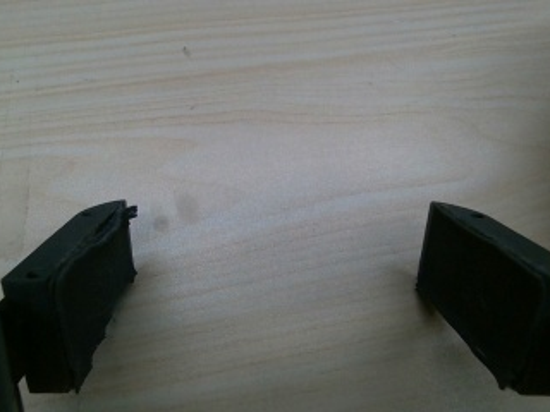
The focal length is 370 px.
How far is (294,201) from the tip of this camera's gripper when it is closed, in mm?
11

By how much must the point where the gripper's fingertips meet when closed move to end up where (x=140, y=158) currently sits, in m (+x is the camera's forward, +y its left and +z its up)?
(0.006, 0.045, 0.023)

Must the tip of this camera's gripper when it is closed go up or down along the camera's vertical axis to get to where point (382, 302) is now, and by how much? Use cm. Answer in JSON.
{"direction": "down", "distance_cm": 1.9}

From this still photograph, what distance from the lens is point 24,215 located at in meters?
0.108

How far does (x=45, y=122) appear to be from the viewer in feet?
0.409

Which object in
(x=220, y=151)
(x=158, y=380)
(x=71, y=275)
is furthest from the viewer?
(x=220, y=151)

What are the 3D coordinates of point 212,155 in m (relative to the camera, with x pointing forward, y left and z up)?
(0.122, 0.021, 0.017)

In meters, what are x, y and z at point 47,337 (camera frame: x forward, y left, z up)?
(0.062, 0.040, -0.023)

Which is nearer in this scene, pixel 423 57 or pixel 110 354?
pixel 110 354

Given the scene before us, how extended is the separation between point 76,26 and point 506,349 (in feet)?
0.585

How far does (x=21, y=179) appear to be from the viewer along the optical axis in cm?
11.4

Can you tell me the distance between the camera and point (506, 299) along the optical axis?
71 mm

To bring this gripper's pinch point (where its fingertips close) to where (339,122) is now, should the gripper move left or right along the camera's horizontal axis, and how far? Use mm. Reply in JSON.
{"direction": "right", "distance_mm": 22}

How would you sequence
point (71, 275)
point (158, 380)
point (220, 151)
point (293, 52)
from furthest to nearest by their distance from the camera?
point (293, 52) > point (220, 151) > point (158, 380) > point (71, 275)

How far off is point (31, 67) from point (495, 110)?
6.84 inches

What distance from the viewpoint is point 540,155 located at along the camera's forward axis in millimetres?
131

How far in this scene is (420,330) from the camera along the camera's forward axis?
100mm

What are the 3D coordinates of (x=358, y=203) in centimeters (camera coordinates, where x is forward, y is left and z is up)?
(11.7, -2.5, 0.1)

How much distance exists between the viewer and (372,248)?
0.362ft

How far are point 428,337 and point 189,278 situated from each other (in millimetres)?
65

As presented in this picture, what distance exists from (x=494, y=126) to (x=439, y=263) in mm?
74

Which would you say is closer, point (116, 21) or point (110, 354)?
point (110, 354)

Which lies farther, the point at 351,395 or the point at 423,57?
the point at 423,57

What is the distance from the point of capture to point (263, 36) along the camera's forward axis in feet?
0.496

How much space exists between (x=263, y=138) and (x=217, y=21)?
64 millimetres

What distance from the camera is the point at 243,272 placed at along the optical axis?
104 mm

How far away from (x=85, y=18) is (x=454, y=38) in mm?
154
